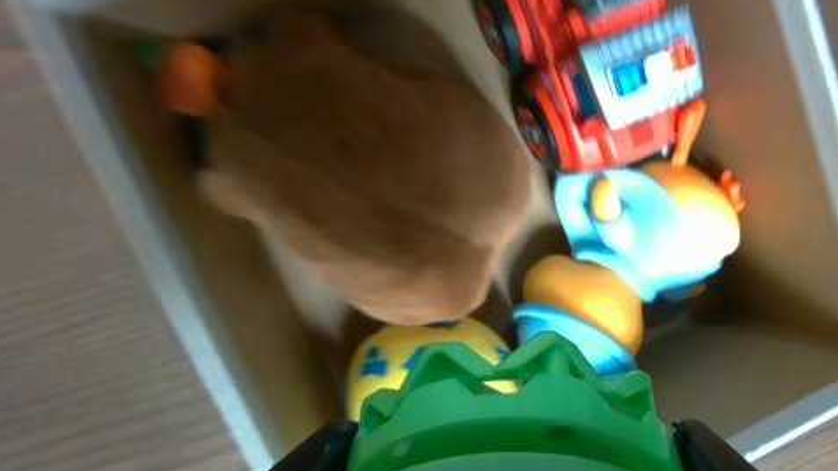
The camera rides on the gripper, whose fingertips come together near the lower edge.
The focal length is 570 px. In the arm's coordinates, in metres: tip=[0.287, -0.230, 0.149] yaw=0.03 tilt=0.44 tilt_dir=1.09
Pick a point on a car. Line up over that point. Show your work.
Car: at (587, 36)
Spot straight below the gripper: (498, 452)
Offset right in the image ≈ 0.048 m
Offset up in the image ≈ 0.096 m
Image right, in the arm's axes = (cos(yaw), sin(yaw)) = (cos(0.03), sin(0.03)) = (1.000, 0.030)
Image up, in the arm's axes = (-sin(yaw), cos(yaw)) = (-0.030, 1.000)
Move = offset right · image right + offset up · image up = 0.048 · (1.000, 0.030) + 0.096 · (-0.030, 1.000) = (0.045, 0.097) m
New position = tip + move = (0.287, -0.230) + (0.045, 0.097) = (0.332, -0.133) m
Length of the move = √(0.045² + 0.097²) = 0.107 m
Lined up before moving (within 0.02 m)? 0.107 ≥ 0.02, so no
